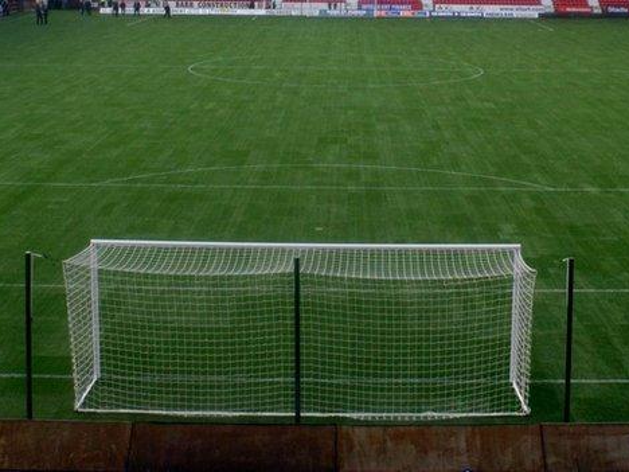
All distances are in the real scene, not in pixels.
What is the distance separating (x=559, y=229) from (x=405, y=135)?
955 cm

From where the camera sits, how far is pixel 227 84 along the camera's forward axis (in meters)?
38.3

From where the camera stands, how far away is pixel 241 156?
2614 cm

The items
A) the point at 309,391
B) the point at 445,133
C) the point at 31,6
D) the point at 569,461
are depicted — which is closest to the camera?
the point at 569,461

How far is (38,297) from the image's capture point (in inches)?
652

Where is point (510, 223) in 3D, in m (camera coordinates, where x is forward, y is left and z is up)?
(20.24, -3.75, 0.23)

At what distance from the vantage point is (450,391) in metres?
13.3

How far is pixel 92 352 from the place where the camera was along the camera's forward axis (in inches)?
539

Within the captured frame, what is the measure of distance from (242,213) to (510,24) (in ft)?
152

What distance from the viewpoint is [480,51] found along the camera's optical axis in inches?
1907

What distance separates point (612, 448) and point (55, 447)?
582 cm

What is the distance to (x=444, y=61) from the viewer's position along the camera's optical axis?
44.9 m

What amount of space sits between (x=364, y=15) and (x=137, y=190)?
161ft

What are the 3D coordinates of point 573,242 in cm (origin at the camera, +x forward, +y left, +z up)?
(1900, -466, -12)

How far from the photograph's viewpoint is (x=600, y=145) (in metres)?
27.5

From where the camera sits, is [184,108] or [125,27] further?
[125,27]

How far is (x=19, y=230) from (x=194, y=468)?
10.3m

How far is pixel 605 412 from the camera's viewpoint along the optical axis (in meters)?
12.7

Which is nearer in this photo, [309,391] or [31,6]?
[309,391]

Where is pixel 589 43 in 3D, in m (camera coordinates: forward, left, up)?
(52.72, -13.74, 9.61)

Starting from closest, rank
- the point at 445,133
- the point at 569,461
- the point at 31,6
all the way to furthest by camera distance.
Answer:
the point at 569,461 < the point at 445,133 < the point at 31,6

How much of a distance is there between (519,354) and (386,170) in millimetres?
11621

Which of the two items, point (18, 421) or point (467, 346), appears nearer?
point (18, 421)
